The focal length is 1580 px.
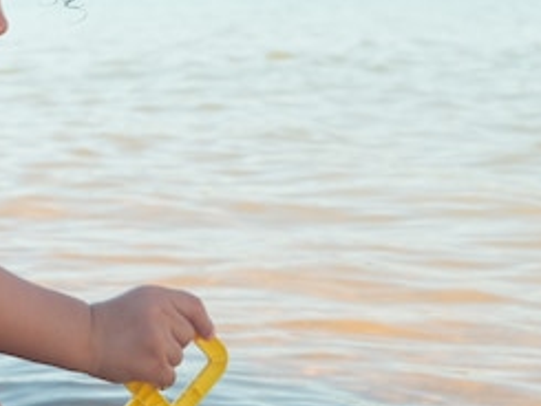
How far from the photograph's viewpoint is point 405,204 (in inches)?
218

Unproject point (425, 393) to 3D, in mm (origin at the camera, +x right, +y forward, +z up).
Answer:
(302, 3161, -374)

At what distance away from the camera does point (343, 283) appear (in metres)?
4.17

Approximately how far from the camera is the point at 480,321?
3784 millimetres

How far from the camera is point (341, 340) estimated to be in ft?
11.8

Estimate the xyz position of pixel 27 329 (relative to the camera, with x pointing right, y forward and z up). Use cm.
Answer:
(-27, 175, -14)

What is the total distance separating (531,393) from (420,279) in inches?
43.1

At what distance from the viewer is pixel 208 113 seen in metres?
8.82

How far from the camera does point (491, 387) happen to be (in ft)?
10.5

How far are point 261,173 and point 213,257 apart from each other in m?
1.85

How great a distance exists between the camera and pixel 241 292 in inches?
161

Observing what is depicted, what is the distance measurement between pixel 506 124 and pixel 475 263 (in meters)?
3.83

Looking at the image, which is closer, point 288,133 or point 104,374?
point 104,374

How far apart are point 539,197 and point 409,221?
722 mm

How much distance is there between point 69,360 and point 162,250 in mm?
2832

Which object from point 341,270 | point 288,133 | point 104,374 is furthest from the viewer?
point 288,133

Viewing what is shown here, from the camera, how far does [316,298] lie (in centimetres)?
400

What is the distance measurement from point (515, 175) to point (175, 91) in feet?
14.2

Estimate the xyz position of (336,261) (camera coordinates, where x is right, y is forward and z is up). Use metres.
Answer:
(0.18, 4.46, -0.16)

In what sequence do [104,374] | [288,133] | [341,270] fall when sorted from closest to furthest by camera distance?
[104,374], [341,270], [288,133]

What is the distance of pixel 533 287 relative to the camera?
4.16 metres
